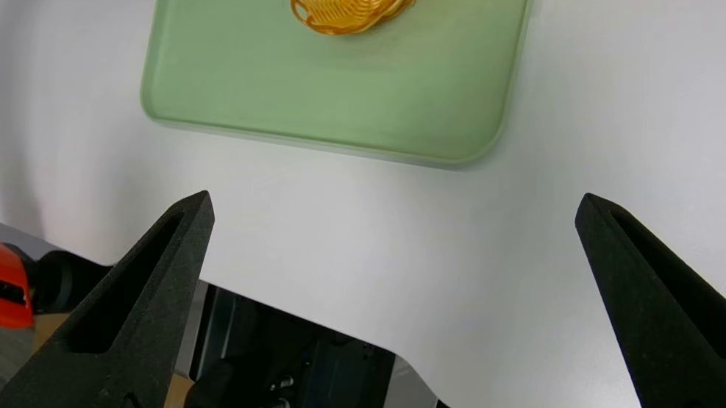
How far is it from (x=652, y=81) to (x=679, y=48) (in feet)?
0.074

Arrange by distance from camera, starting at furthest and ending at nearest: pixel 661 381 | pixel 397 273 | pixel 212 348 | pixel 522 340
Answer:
1. pixel 212 348
2. pixel 397 273
3. pixel 522 340
4. pixel 661 381

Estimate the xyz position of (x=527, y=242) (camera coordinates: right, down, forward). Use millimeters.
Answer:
(108, 26, 318)

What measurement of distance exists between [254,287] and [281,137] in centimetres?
13.4

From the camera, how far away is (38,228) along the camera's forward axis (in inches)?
23.23

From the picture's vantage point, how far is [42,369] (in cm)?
6.6

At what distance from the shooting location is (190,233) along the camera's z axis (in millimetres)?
103

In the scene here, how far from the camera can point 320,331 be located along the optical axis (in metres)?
0.515

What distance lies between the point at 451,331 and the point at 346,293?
0.089 meters

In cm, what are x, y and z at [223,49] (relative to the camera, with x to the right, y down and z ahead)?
(-13.5, -14.9, 46.5)

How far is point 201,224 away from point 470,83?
0.278m

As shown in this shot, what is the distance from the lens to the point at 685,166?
28.2cm

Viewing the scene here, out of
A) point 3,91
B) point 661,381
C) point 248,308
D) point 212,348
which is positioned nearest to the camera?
point 661,381

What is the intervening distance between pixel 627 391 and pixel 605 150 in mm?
147

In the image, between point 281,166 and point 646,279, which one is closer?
point 646,279

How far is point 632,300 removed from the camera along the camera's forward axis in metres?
0.093

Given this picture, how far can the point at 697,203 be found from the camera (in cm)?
27.7

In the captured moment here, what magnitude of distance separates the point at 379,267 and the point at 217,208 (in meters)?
0.178

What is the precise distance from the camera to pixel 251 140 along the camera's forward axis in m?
0.438

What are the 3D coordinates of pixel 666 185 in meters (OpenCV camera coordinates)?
(0.179, -0.011, 0.285)

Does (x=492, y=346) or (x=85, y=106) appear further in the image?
(x=85, y=106)

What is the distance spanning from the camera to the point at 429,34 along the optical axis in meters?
0.366

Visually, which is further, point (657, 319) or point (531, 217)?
point (531, 217)
